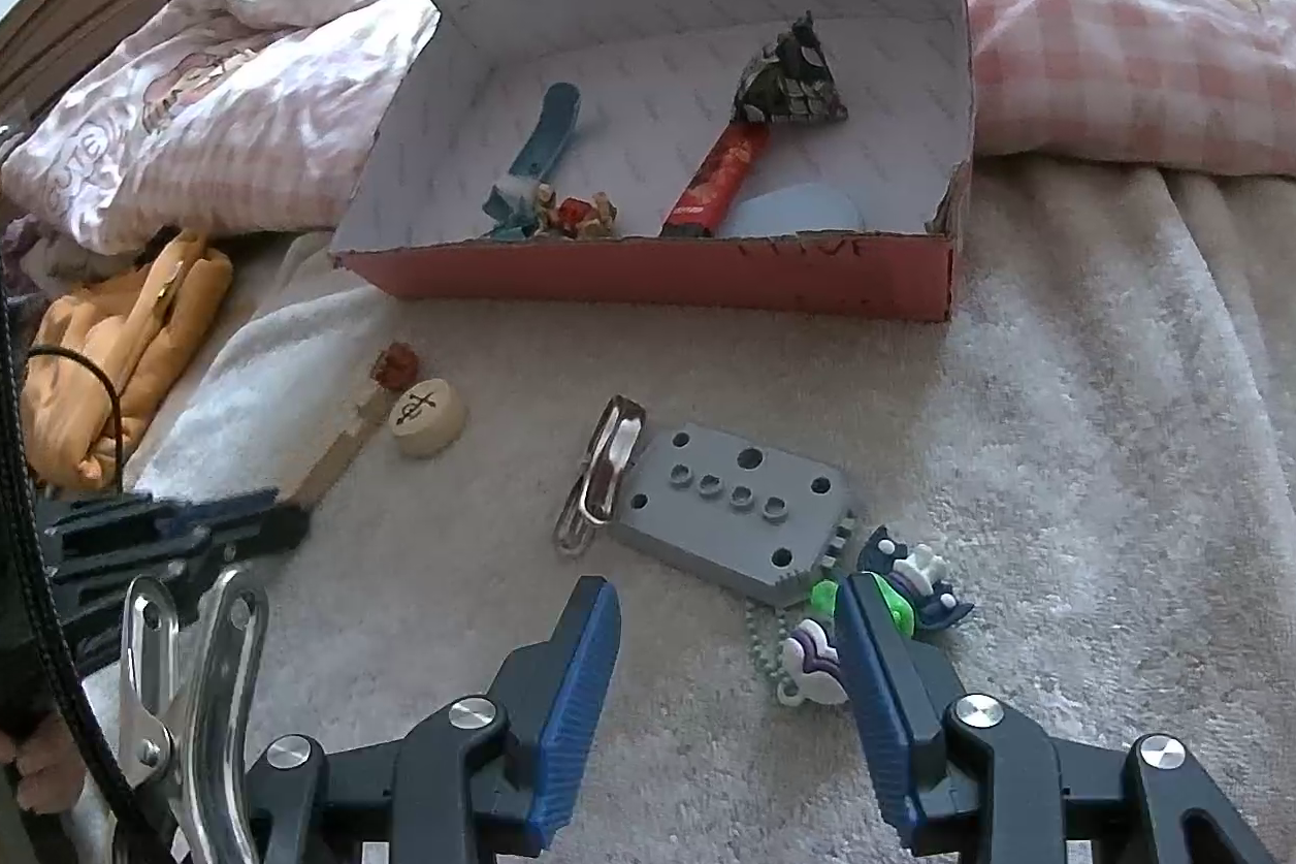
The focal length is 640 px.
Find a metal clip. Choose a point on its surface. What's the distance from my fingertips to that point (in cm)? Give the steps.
Where the fingertips would meet: pixel (735, 605), depth ≈ 12.9 cm
Metal clip: pixel (612, 446), depth ≈ 18.3 cm
Ahead = object depth - fingertip depth = 18.3 - 12.9 = 5.4 cm
Right of the fingertips ≈ -3.6 cm
Down from the fingertips ≈ -3.2 cm
Straight-line distance = √(ahead² + right² + down²) = √(5.4² + (-3.6)² + (-3.2)²) = 7.2 cm
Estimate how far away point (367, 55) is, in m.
0.38
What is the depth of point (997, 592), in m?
0.15
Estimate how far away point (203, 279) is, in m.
0.36
